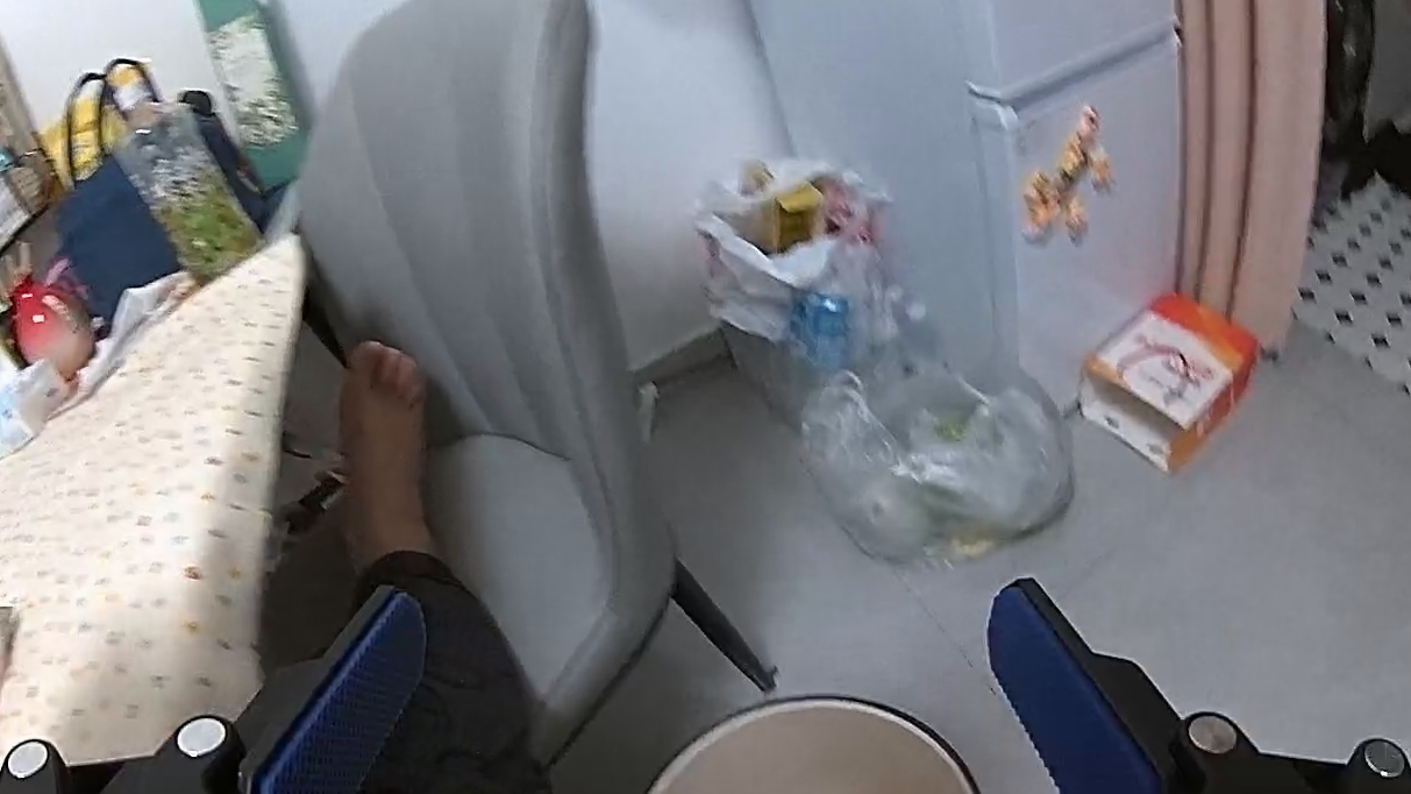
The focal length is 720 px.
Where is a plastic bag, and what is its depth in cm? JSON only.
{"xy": [925, 465], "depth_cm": 88.1}
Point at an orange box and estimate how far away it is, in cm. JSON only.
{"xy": [1170, 375], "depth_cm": 92.7}
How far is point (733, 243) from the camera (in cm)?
103.7
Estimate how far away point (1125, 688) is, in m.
0.073
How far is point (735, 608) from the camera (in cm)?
101.3
